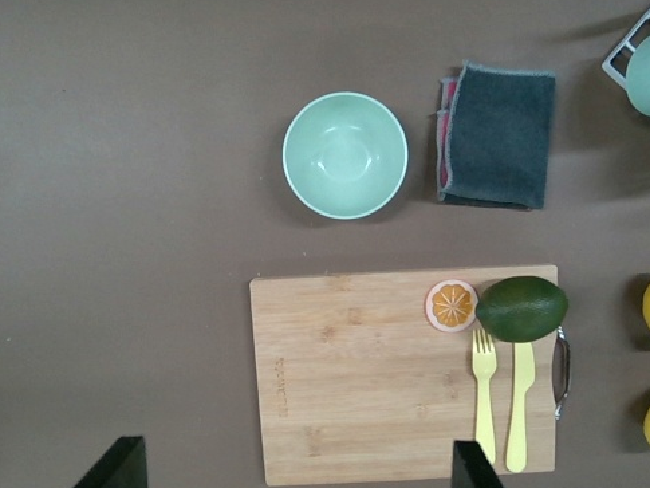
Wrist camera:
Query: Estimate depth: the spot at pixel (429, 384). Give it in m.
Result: 0.565 metres.
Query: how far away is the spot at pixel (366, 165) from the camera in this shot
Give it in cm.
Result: 54.1 centimetres.
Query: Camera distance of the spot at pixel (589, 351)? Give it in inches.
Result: 22.4 inches.
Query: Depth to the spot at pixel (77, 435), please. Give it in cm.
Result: 59.7 centimetres.
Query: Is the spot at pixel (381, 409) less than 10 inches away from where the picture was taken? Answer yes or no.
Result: No.
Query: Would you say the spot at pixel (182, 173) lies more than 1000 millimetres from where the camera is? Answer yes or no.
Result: No.
